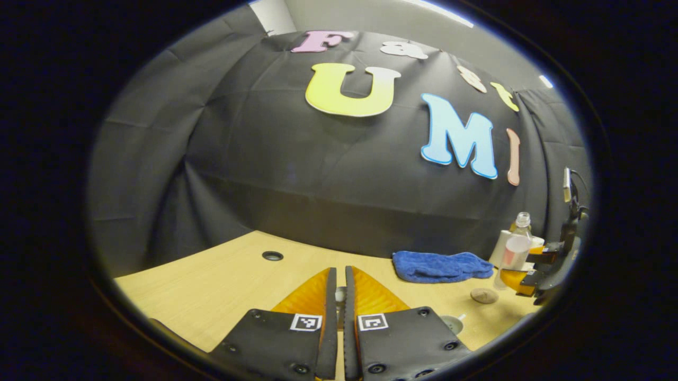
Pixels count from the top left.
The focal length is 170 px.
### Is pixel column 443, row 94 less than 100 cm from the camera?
yes

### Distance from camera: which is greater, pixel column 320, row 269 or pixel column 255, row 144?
pixel column 255, row 144

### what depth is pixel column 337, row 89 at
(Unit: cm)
51.4 cm

